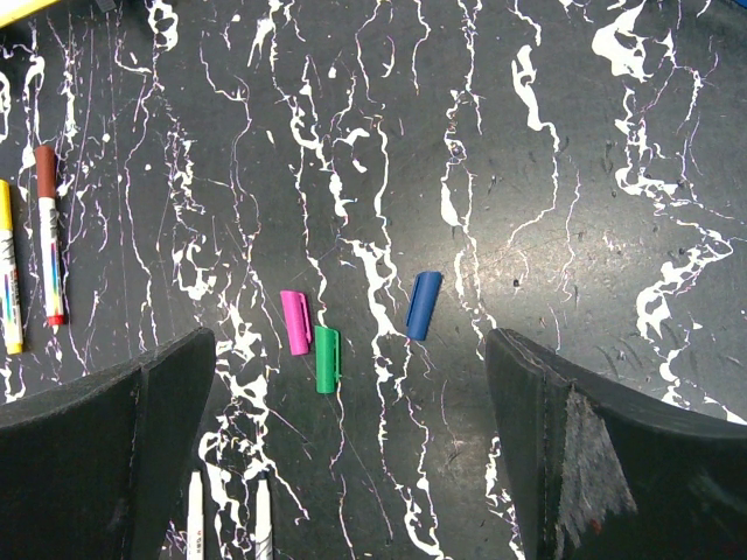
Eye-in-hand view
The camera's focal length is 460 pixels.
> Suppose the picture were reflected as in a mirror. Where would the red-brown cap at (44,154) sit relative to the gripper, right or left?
right
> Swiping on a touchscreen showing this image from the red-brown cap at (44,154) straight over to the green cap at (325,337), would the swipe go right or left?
right
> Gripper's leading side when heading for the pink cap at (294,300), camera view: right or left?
left
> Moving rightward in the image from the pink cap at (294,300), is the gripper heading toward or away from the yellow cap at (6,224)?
away from
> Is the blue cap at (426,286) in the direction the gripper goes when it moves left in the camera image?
no
